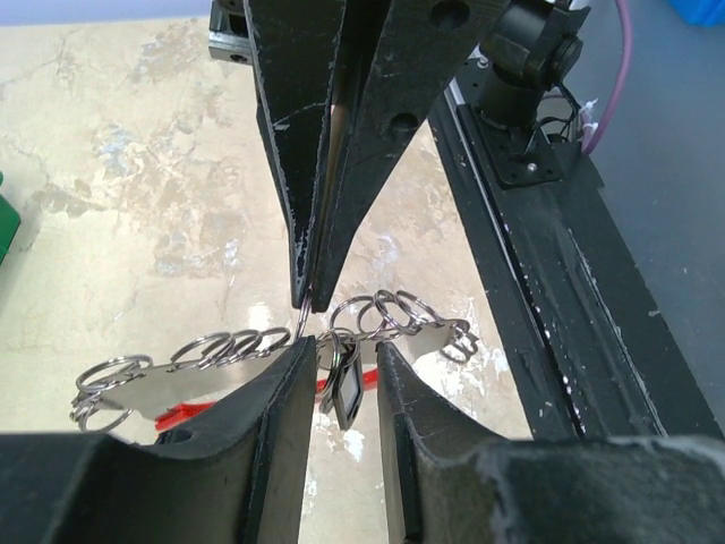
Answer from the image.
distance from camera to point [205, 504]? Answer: 5.1 centimeters
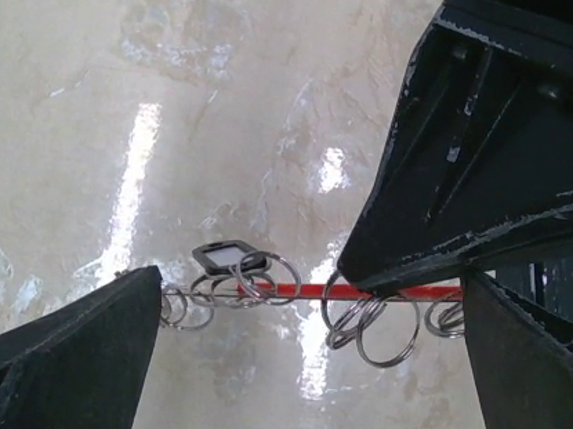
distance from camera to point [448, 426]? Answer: 35.9 centimeters
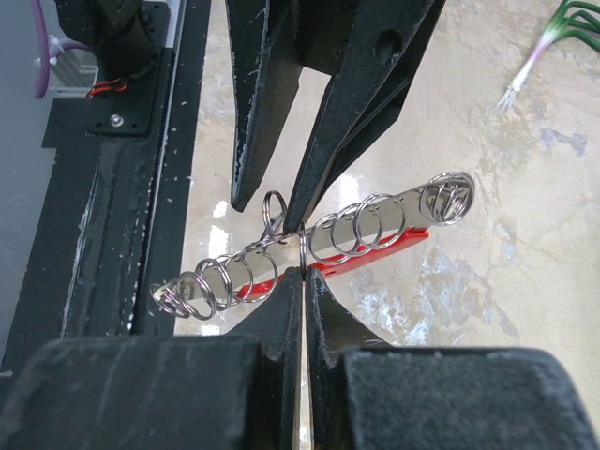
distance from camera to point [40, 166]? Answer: 39.9 centimeters
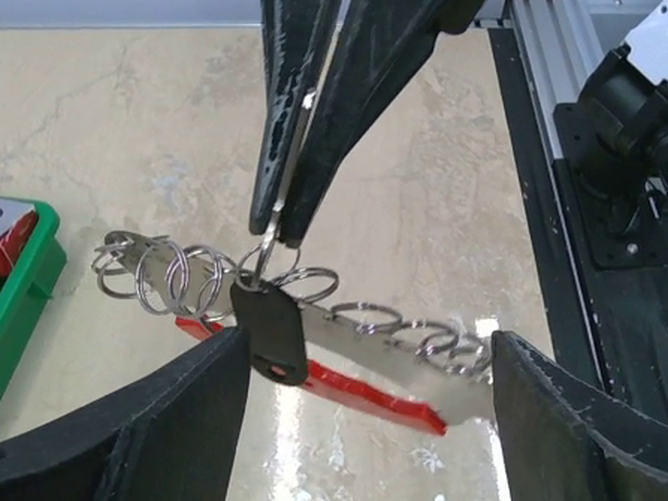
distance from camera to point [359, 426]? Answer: 45.3 centimeters
